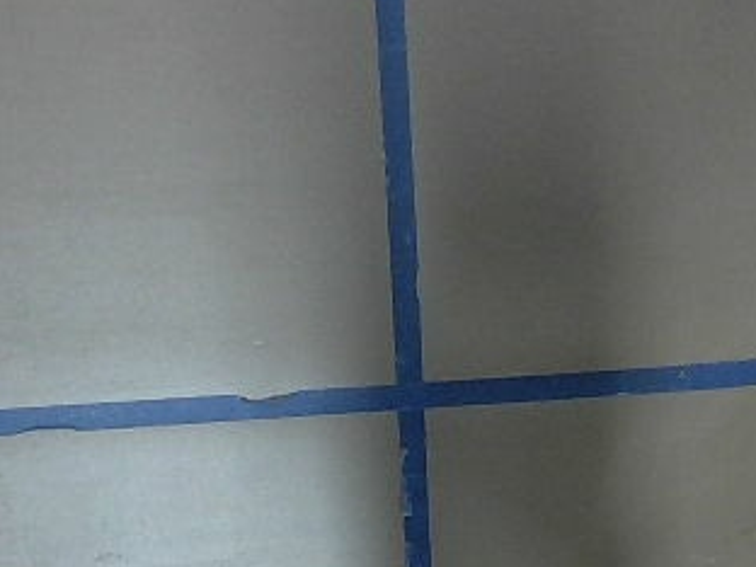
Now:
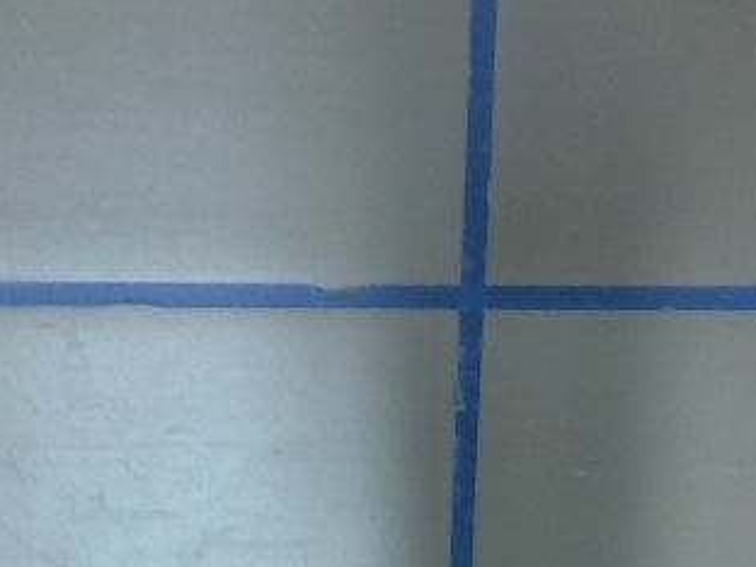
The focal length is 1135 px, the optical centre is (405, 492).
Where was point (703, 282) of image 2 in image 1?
[660, 362]
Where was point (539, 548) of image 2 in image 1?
out of view
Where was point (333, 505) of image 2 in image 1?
out of view
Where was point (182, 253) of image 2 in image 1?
[96, 373]
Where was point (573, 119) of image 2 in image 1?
[503, 202]
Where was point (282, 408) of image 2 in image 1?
[217, 527]
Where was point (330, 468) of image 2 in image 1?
out of view
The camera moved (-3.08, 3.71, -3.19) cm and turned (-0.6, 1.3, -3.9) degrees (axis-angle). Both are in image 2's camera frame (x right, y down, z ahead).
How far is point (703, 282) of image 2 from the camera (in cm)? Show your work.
Match in image 1: (660, 362)
Lens distortion: small
Corrected for the turn = (660, 362) rotated by (0.6, -1.3, 3.9) degrees = (642, 367)
Disparity in y = 367 − 282 = 85 px
Pixels from centre = 367 − 492 = -125 px
Depth = (focal length × move down − pixels from centre × move ahead) / disparity = (1135 × 3.71 − (-125) × (-3.19)) / 85 = (4210.85 − 398.75) / 85 = 3812.1 / 85 = 44.8 cm
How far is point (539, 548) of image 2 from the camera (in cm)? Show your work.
Match in image 1: out of view, so can't triangulate
Depth by eye ≈ 47.6 cm
